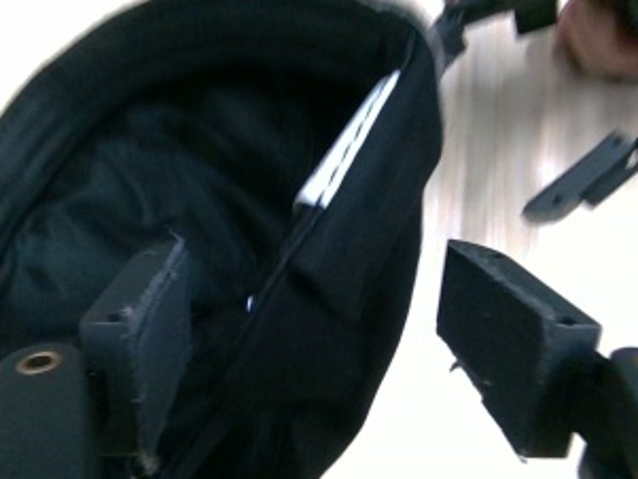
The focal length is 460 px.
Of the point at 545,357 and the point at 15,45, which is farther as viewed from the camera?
the point at 15,45

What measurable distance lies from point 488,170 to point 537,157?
28mm

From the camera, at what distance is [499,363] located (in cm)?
8.3

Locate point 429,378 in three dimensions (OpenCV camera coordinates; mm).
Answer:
(48, 61, 208)

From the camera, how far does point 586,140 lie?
258 mm

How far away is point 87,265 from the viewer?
7.71 inches

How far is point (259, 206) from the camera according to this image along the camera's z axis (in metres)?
0.21

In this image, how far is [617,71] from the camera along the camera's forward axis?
0.796ft

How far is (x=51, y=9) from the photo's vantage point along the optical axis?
253 mm

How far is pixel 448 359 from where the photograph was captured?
0.21 metres

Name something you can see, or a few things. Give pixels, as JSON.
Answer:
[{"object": "white label", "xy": [350, 149]}]

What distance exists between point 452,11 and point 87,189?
7.04 inches

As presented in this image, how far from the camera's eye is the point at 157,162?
0.21 meters

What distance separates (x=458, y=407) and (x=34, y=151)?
0.706 ft

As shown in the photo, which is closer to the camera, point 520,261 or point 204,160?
point 204,160

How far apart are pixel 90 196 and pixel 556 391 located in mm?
196

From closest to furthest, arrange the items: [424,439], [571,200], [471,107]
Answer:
[571,200]
[424,439]
[471,107]

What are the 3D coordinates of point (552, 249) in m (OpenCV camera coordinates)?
(0.113, 0.005, 0.235)
